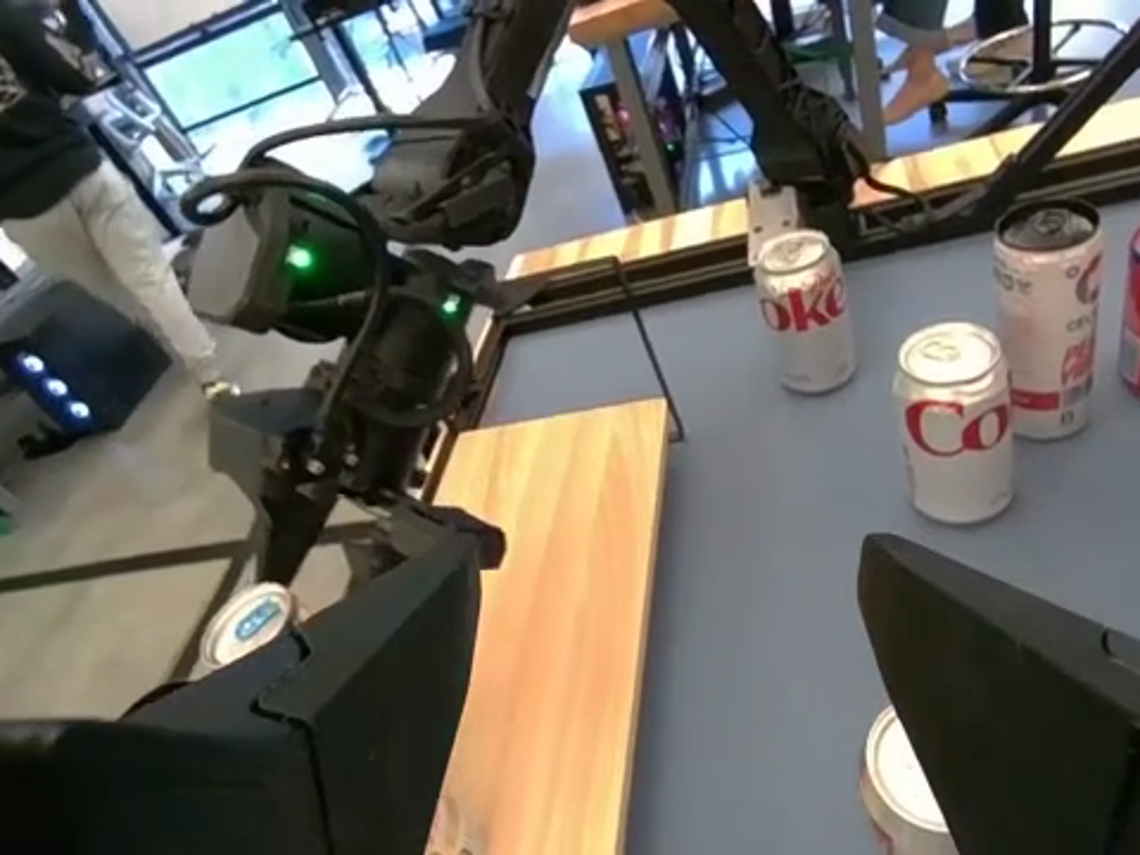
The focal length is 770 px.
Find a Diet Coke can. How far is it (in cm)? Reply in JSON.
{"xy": [1048, 248], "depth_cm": 44.6}
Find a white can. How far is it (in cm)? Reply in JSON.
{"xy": [953, 369], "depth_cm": 43.8}
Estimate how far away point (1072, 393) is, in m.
0.499
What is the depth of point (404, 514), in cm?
36.7
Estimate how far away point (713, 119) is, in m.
2.862
